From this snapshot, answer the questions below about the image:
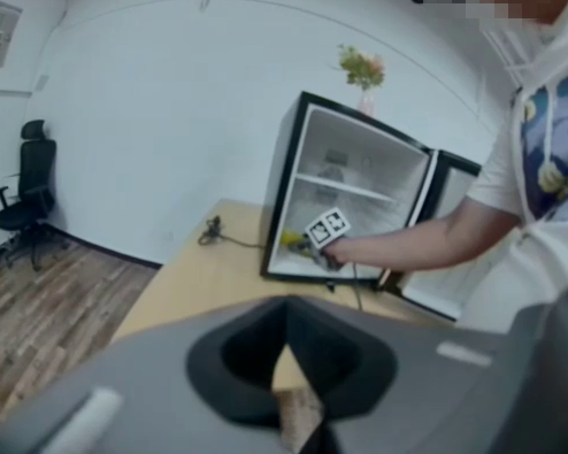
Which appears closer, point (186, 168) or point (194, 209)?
point (186, 168)

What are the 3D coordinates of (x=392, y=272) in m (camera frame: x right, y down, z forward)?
(0.338, 0.149, 0.487)

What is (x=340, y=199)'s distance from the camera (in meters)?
0.63

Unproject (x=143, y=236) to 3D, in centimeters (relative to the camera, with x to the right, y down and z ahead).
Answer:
(-112.5, 9.4, 116.9)

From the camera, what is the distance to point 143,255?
1.24 metres

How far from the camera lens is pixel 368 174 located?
59.8cm

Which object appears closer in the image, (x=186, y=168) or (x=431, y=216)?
(x=431, y=216)

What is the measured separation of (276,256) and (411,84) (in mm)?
1583

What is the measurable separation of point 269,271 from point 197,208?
888 millimetres

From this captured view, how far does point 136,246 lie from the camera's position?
1201 millimetres

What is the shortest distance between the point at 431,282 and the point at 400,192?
29.3 cm

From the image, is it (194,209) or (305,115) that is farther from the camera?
(194,209)

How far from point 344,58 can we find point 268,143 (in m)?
0.65

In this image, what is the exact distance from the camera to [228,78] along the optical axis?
0.81 m

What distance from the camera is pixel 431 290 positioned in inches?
16.53

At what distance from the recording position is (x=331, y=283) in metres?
0.51

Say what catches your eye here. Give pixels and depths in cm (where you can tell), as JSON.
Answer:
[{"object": "small plant", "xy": [362, 67], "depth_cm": 39.9}, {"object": "black chair", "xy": [23, 193]}, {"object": "fridge", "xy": [357, 193]}]

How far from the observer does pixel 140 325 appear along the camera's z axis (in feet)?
0.86
